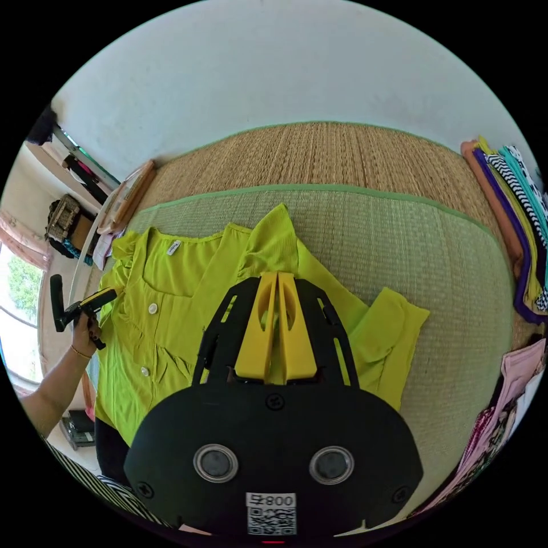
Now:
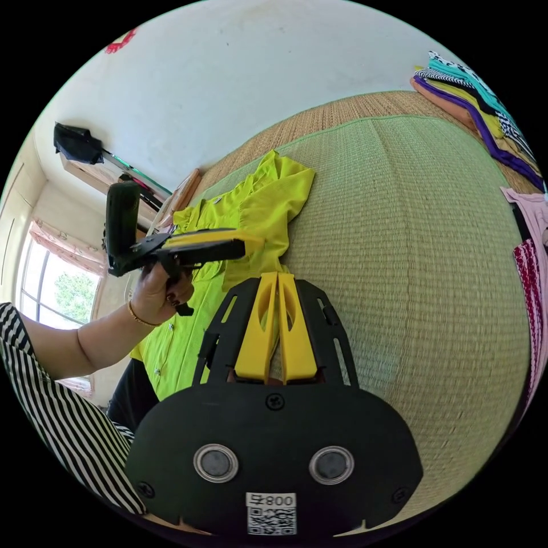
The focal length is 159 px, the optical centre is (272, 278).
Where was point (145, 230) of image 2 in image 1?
[89, 216]
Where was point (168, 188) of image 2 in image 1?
[115, 175]
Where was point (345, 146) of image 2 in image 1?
[406, 261]
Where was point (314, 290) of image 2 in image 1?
on the gripper
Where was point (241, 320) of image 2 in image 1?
on the gripper
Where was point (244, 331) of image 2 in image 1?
on the gripper
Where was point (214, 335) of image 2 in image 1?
on the gripper
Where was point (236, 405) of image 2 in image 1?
on the gripper
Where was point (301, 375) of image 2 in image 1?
on the gripper
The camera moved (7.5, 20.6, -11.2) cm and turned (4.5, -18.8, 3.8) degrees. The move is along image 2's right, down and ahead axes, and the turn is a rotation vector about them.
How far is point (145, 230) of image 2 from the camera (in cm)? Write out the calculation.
In image 1: (89, 216)
Lens distortion: too large to triangulate
Depth by eye: about 188.8 cm
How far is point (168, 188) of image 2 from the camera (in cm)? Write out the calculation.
In image 1: (115, 175)
Lens distortion: too large to triangulate
Depth by eye: about 96.0 cm
